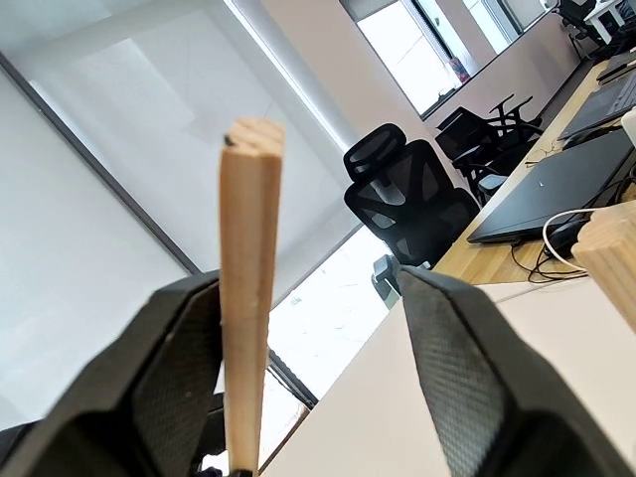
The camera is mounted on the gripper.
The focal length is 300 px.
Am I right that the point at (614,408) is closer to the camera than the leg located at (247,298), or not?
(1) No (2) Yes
(1)
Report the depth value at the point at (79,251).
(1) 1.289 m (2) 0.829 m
(1)
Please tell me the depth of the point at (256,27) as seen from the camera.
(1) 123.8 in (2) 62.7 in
(2)
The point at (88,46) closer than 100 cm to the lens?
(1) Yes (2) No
(2)
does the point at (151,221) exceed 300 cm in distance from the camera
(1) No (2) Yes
(1)
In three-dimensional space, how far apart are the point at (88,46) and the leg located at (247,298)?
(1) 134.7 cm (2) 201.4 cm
(2)
